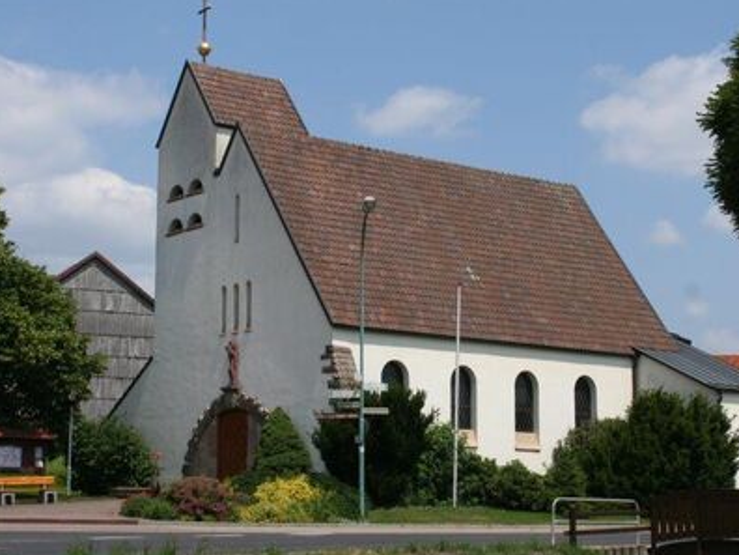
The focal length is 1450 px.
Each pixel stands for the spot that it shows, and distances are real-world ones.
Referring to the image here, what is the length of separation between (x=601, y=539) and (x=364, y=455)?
388 inches

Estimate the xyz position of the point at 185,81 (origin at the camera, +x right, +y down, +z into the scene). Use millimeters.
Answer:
(-5887, -6280, 46629)

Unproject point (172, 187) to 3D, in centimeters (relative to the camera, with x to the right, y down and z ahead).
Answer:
(-642, -292, 4750)

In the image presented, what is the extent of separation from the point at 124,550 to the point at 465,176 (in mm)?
32217

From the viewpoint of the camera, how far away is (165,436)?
4671 cm

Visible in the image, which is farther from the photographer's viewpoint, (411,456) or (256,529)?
(411,456)

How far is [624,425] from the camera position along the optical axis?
42789mm

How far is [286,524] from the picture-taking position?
3432 centimetres

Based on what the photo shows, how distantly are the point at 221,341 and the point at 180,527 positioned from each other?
14.2m

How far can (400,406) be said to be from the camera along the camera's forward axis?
39065 mm

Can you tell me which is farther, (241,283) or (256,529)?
(241,283)

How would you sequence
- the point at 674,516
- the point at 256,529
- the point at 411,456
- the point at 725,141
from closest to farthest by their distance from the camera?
the point at 725,141
the point at 674,516
the point at 256,529
the point at 411,456

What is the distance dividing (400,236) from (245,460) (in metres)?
8.42

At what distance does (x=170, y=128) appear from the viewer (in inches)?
1872

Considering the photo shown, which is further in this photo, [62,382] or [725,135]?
[62,382]

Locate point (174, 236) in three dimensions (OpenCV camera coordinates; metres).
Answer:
(-6.34, -1.34, 47.34)

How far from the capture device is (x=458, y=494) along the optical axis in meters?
41.3

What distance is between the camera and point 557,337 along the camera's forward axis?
151 feet

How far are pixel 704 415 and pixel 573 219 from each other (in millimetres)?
11762

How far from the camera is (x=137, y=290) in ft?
215

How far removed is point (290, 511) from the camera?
3535 centimetres

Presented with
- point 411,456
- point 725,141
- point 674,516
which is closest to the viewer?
point 725,141

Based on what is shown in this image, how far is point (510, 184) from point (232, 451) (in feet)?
48.2
